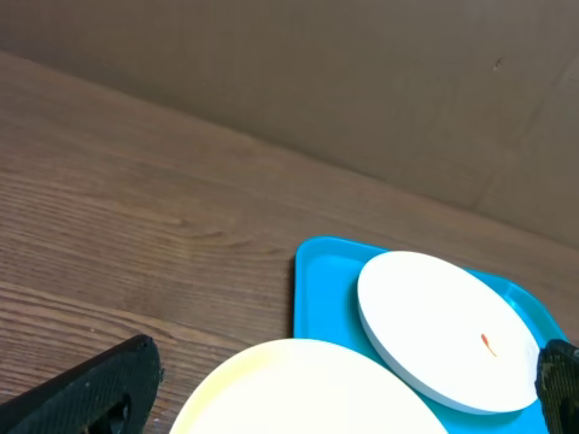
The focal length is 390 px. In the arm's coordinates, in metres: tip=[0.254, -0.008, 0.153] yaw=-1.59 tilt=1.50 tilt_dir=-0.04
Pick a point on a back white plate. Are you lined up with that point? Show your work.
Back white plate: at (450, 328)
Going straight down, the gripper lands: below the image
Offset right in the image ≈ 0.170 m
Offset up in the image ≈ 0.209 m
Image right, in the arm's axes = (cos(yaw), sin(yaw)) = (cos(-1.59), sin(-1.59)) = (-0.019, -1.000)
Image up, in the arm's axes = (-sin(yaw), cos(yaw)) = (1.000, -0.019)
Move = offset right · image right + offset up · image up = 0.170 · (-0.019, -1.000) + 0.209 · (1.000, -0.019) = (0.206, -0.174) m
Target = tip + move = (0.254, -0.008) + (0.206, -0.174) = (0.460, -0.182) m
Length of the move = √(0.206² + (-0.174)²) = 0.270 m
Lined up (within 0.02 m)? 0.270 ≥ 0.02, so no
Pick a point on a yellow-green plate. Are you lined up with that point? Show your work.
Yellow-green plate: at (313, 392)
Going straight down, the gripper lands: below the image
Offset right in the image ≈ 0.034 m
Offset up in the image ≈ 0.095 m
Image right, in the arm's axes = (cos(yaw), sin(yaw)) = (cos(-1.59), sin(-1.59)) = (-0.019, -1.000)
Image up, in the arm's axes = (-sin(yaw), cos(yaw)) = (1.000, -0.019)
Move = offset right · image right + offset up · image up = 0.034 · (-0.019, -1.000) + 0.095 · (1.000, -0.019) = (0.094, -0.036) m
Target = tip + move = (0.254, -0.008) + (0.094, -0.036) = (0.348, -0.044) m
Length of the move = √(0.094² + (-0.036)²) = 0.101 m
Lined up (within 0.02 m)? 0.101 ≥ 0.02, so no
